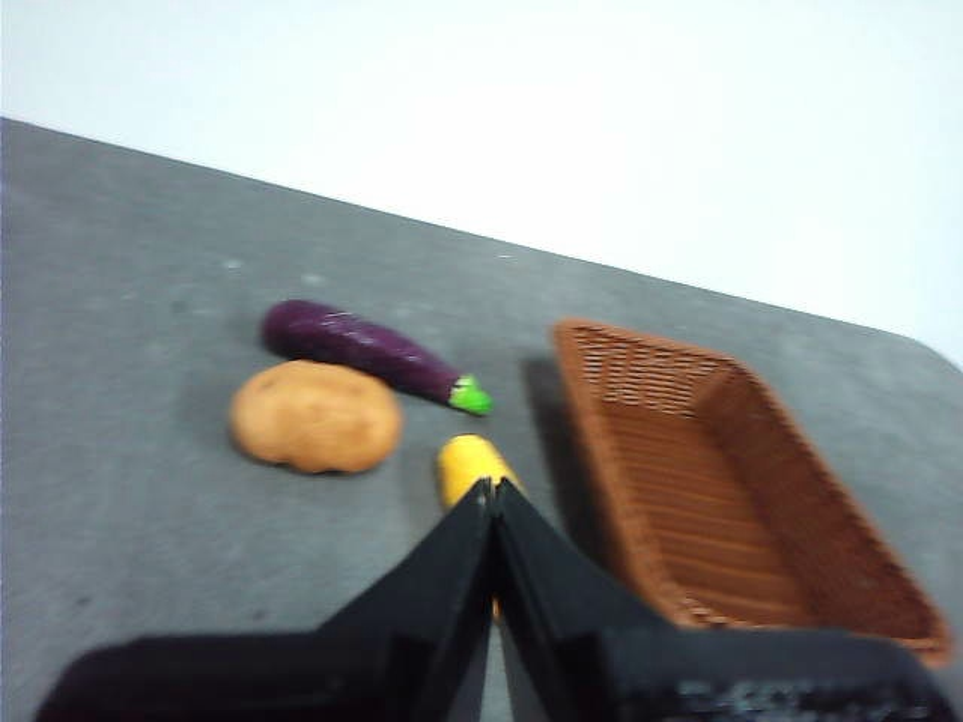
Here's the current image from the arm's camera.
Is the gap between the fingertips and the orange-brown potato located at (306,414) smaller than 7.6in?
Nope

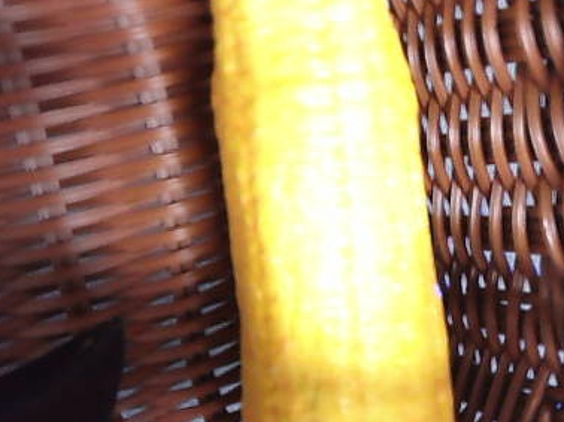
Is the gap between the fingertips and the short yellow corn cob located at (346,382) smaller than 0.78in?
Yep

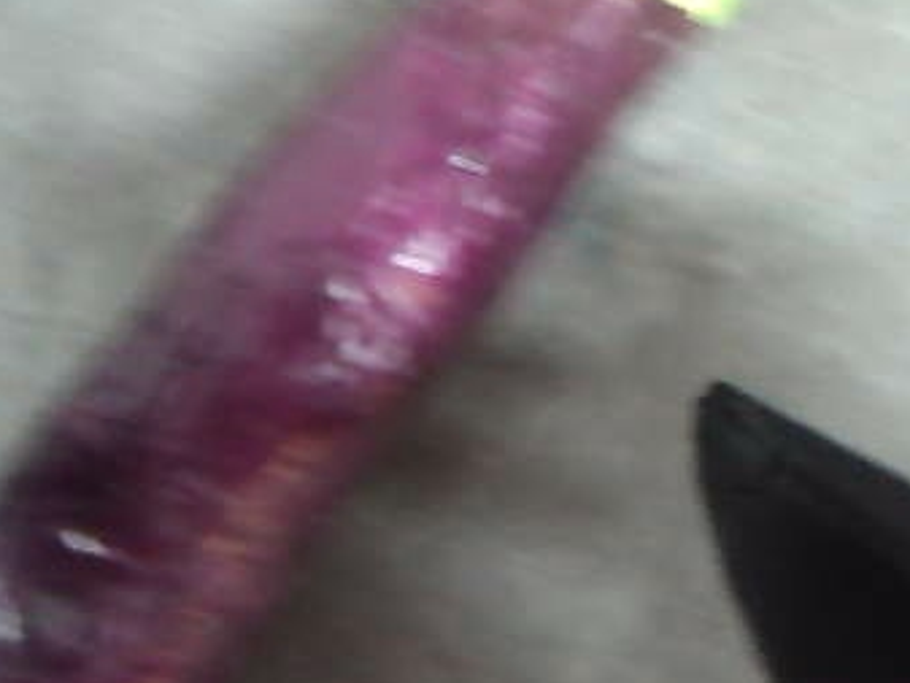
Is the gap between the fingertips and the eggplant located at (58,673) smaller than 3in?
Yep

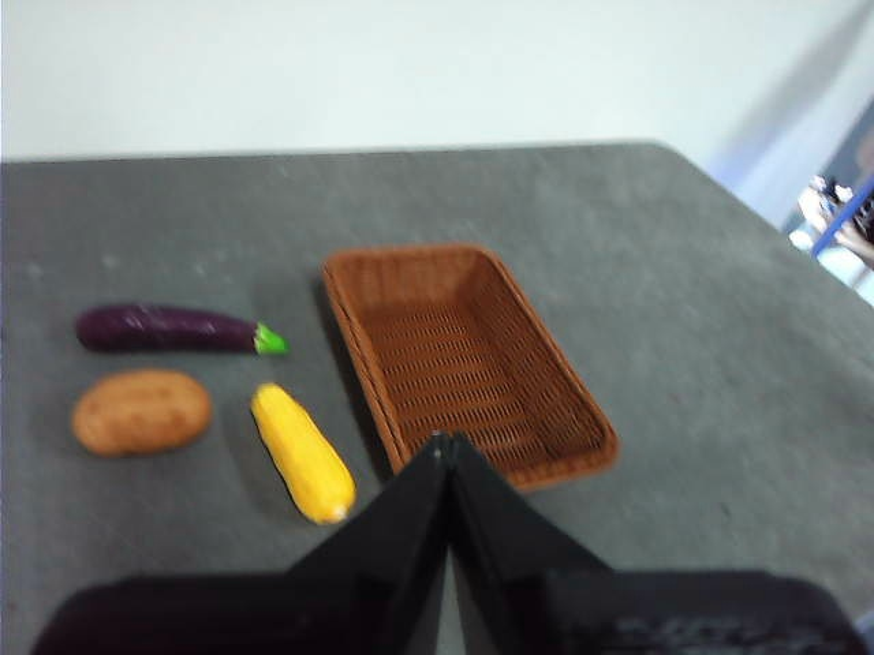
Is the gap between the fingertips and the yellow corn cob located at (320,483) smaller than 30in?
Yep

